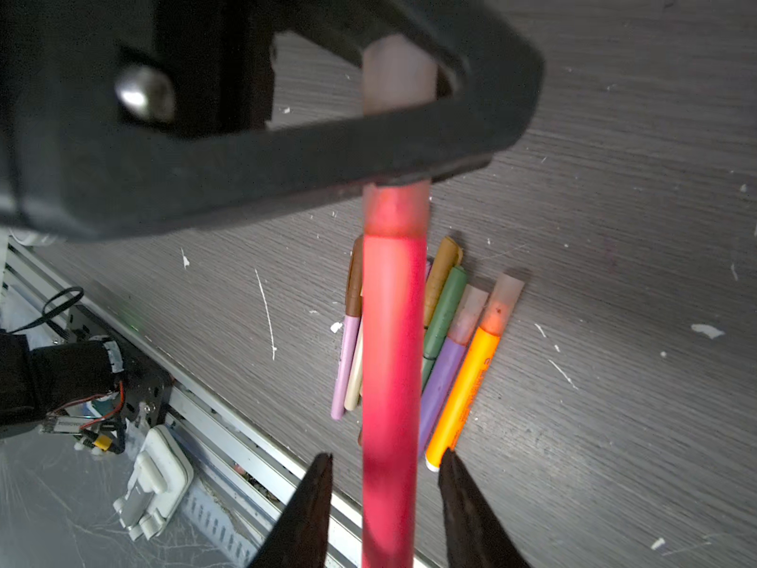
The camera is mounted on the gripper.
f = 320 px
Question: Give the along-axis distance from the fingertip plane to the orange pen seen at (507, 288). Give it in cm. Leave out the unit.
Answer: 11.3

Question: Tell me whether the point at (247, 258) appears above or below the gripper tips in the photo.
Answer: above

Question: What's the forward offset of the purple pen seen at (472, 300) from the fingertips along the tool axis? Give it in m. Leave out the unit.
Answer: 0.116

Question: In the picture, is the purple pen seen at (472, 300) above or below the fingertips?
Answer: above

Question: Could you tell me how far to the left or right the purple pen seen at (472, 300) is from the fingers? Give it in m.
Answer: right 0.056

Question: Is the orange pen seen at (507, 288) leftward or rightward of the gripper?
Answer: right

